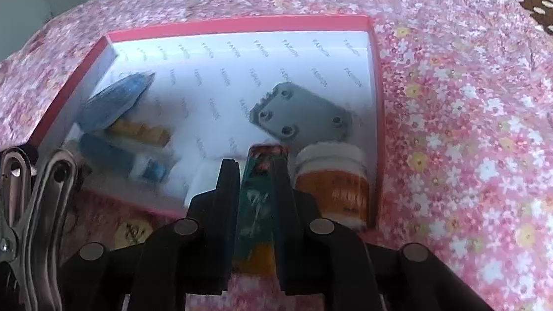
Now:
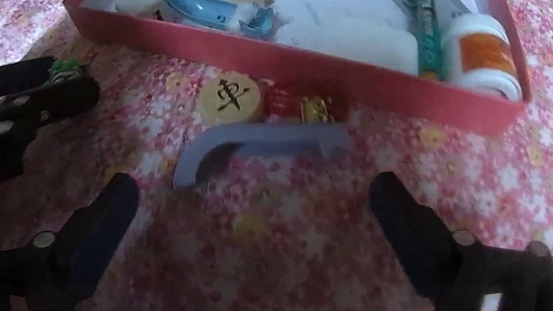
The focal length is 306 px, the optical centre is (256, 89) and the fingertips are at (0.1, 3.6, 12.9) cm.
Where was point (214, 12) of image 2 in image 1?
[122, 161]
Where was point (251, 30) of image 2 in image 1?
[145, 179]
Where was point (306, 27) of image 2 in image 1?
[193, 163]
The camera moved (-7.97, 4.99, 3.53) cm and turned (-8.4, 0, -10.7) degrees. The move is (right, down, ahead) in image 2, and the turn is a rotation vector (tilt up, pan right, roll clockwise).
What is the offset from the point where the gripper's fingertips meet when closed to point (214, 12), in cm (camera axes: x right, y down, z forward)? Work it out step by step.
In image 1: (122, 161)
Lens distortion: too large to triangulate
Depth ≈ 17.9 cm
Right of the camera ≈ -2.5 cm
Down from the camera ≈ -4.7 cm
From the fingertips = (right, down, depth) - fingertips = (-2.5, -4.7, 17.9) - (0.1, 3.6, 12.9) = (-2.6, -8.3, 5.0) cm
Is that point where the fingertips would close? no
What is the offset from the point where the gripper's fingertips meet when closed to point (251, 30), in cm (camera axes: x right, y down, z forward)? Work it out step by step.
In image 1: (145, 179)
Lens distortion: too large to triangulate
Depth ≈ 16.3 cm
Right of the camera = (x - centre x) × depth / focal length = (251 - 256) × 16.3 / 306 = -0.3 cm
Down from the camera = (y - centre y) × depth / focal length = (30 - 89) × 16.3 / 306 = -3.1 cm
From the fingertips = (right, down, depth) - fingertips = (-0.3, -3.1, 16.3) - (0.1, 3.6, 12.9) = (-0.4, -6.7, 3.4) cm
Is that point where the fingertips would close? no
